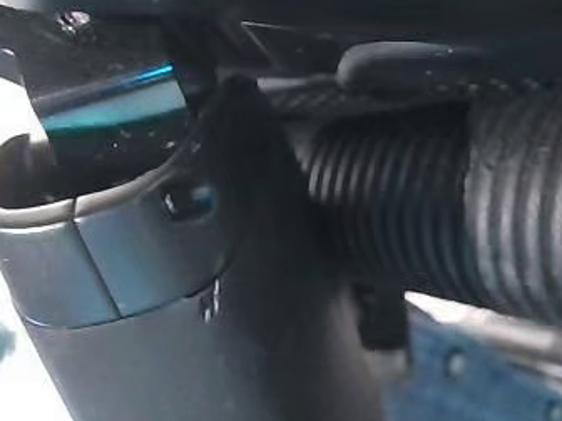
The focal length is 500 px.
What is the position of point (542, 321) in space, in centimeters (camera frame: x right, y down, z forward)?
(3.2, 1.3, 5.6)

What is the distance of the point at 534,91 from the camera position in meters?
0.061

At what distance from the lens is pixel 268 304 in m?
0.057

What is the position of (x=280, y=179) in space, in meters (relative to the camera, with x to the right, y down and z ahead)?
(0.000, -0.004, 0.063)

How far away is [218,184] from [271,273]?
0.037 ft

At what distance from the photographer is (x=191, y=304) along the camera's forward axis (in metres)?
0.054

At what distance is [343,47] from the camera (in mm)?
67

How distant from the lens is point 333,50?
68mm

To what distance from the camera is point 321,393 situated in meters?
0.061

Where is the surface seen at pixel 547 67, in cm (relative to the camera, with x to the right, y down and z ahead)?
(3.1, -1.7, 5.8)

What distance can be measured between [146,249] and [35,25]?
0.024m

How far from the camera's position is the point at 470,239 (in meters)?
0.058

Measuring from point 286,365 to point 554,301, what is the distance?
0.032 meters

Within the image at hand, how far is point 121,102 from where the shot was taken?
5.6 centimetres

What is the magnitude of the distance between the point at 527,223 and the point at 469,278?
0.010 m

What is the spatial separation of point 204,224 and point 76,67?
0.78 inches

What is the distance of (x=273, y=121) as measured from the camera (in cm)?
6.7

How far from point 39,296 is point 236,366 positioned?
0.070 ft
